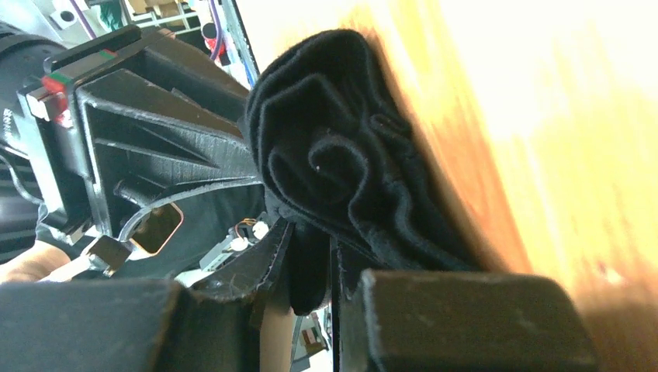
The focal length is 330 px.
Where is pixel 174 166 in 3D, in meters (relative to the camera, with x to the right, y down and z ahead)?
(-0.071, -0.008, 0.157)

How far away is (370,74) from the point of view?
0.096m

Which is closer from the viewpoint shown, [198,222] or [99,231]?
[99,231]

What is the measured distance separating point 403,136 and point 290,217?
4.9 centimetres

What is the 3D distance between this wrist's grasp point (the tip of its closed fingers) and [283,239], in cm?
3.8

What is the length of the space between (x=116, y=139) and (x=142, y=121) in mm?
13

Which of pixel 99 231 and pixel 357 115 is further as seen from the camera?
pixel 99 231

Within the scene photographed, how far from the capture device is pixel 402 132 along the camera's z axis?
0.303 feet

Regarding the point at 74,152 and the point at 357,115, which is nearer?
the point at 357,115

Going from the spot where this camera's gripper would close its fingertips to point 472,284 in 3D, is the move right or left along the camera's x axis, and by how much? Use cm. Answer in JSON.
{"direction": "right", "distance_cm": 2.1}

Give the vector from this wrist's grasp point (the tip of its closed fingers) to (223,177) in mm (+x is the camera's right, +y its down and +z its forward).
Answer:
(-41, -21, 3)

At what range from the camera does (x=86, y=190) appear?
0.162 metres

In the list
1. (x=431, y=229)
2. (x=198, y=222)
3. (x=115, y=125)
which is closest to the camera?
(x=431, y=229)

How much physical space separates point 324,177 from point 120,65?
0.103 m

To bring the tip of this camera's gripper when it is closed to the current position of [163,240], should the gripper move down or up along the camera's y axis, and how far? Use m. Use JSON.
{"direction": "down", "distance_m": 0.024}

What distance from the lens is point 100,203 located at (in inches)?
6.54

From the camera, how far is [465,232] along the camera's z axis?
0.275ft

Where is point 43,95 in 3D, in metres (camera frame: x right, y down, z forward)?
(-0.104, -0.033, 0.122)

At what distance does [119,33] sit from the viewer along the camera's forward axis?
148 mm

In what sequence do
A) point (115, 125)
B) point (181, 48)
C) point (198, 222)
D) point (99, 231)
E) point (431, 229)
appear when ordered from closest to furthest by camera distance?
point (431, 229), point (115, 125), point (181, 48), point (99, 231), point (198, 222)

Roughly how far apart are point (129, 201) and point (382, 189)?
5.86 inches

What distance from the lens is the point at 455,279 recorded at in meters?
0.034

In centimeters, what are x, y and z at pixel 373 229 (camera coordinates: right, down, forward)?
(1.3, 1.2, 9.1)

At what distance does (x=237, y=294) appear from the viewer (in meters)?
0.065

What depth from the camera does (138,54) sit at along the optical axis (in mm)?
145

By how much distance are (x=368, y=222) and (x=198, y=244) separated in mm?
965

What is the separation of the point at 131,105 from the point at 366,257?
0.340 ft
